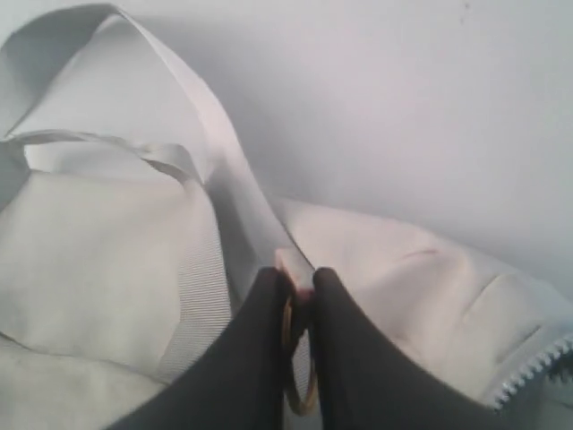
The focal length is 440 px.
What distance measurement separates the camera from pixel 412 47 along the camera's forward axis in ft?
0.71

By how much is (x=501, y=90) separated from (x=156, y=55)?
20.1 centimetres

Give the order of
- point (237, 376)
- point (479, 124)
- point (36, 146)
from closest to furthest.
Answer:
point (237, 376), point (479, 124), point (36, 146)

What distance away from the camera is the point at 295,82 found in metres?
0.24

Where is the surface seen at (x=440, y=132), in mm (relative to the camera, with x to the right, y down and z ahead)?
(71, -30, 206)

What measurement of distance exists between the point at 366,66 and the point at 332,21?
3.3cm

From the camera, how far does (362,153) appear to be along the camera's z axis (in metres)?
0.22

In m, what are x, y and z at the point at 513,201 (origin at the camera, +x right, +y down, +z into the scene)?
(0.097, 0.002, 0.190)

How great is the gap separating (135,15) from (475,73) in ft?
0.70

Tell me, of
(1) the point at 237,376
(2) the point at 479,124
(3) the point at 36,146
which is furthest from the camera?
(3) the point at 36,146

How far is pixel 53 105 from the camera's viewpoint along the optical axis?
30.7 centimetres

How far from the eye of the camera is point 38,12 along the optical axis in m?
0.33

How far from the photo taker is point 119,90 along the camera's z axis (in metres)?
0.29

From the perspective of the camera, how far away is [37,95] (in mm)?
314

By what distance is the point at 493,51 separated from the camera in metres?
0.20

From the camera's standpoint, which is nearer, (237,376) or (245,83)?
(237,376)

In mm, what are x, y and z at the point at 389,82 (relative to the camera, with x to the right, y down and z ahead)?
(51, -56, 219)

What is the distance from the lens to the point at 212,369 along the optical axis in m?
0.07

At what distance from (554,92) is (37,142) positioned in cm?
29.7

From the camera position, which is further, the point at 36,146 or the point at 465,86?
the point at 36,146

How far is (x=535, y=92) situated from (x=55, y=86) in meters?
0.30

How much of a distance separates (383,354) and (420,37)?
182mm

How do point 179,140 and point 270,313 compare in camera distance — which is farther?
point 179,140
